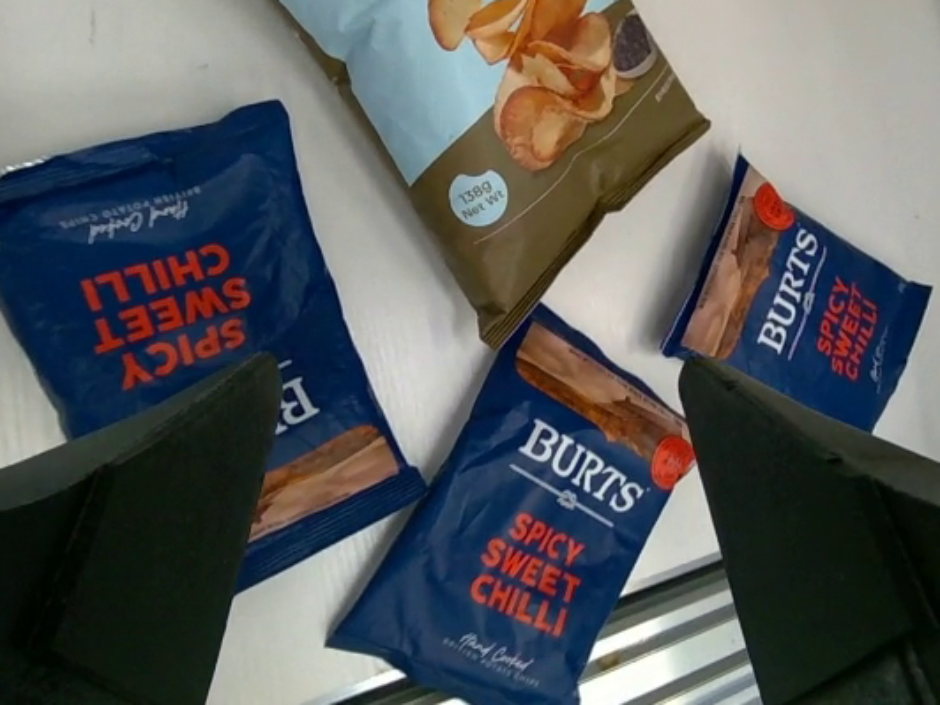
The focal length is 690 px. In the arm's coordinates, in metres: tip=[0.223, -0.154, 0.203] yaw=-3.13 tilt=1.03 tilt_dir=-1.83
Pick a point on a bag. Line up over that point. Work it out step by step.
Bag: pixel (147, 262)
Spot straight below the gripper: (329, 367)
Gap right in the picture: about -0.077 m
Gap up in the picture: about 0.041 m
Picture right, in the arm's axes = (cos(yaw), sin(yaw)) = (cos(-3.13), sin(-3.13)) = (-1.000, -0.012)
Picture up, in the arm's axes = (-sin(yaw), cos(yaw)) = (0.012, -1.000)
Move = gap right * picture right + gap up * picture up = -0.077 * (-1.000, -0.012) + 0.041 * (0.012, -1.000) = (0.077, -0.040) m
Target = tip + move = (0.223, -0.154) + (0.077, -0.040) = (0.300, -0.194) m
Distance to move = sqrt(0.077^2 + (-0.040)^2) = 0.087 m
Lined up before the move (within 0.02 m)? 0.087 >= 0.02, so no
